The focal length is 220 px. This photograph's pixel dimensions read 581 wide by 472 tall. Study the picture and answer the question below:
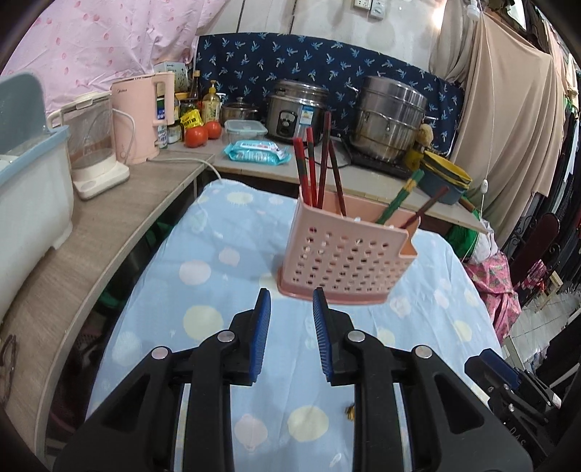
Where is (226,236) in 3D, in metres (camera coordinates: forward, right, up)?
(0.384, -0.115, -0.001)

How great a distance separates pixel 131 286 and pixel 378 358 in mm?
356

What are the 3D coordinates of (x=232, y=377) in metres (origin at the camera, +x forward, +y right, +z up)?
(0.064, -0.020, -0.049)

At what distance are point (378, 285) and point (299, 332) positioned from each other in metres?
0.14

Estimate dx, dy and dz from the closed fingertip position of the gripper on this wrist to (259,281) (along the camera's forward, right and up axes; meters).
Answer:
(0.193, -0.046, -0.034)

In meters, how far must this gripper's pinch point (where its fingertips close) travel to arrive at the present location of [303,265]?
0.15

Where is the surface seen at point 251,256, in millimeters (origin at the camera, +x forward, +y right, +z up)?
(359, -65, -34)

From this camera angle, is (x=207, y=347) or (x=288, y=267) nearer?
(x=207, y=347)

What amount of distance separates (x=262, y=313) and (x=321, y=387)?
19.4 centimetres

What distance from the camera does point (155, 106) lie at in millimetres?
443

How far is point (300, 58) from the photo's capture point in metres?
0.82

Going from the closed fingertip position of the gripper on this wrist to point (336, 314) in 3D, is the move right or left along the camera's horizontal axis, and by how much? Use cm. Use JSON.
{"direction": "right", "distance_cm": 2.0}

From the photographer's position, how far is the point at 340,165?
763 millimetres

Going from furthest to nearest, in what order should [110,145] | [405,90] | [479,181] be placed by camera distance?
[479,181] → [405,90] → [110,145]

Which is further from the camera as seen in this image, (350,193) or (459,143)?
(459,143)

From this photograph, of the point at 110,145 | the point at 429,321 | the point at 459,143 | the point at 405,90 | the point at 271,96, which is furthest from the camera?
the point at 459,143

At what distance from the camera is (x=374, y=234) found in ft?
0.81

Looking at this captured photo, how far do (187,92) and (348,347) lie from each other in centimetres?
123.1

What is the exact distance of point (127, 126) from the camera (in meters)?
0.40

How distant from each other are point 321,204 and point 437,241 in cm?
45.2

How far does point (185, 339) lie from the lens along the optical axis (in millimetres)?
230

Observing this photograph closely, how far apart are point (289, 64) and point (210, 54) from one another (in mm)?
425

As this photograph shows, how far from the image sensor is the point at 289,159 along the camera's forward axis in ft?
2.28

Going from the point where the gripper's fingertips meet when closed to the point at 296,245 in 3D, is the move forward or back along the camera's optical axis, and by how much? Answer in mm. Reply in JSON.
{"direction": "forward", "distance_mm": 138}

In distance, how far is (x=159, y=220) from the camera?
0.40m

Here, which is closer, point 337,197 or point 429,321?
point 337,197

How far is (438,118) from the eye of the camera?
853 mm
